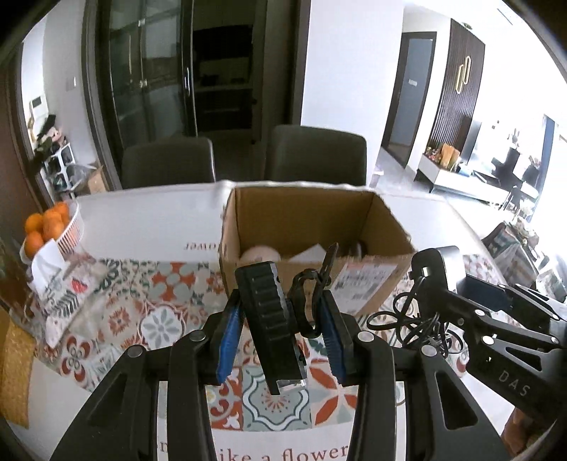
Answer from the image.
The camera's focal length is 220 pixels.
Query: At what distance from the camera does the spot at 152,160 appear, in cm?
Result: around 60.7 cm
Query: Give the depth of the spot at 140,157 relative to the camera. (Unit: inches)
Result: around 23.7 in
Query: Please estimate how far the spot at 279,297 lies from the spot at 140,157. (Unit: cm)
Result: around 76.5 cm
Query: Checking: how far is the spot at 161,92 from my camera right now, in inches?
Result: around 42.3 in
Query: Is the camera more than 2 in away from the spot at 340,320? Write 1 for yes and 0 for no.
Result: 1
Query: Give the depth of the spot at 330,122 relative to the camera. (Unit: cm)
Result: around 123.7 cm
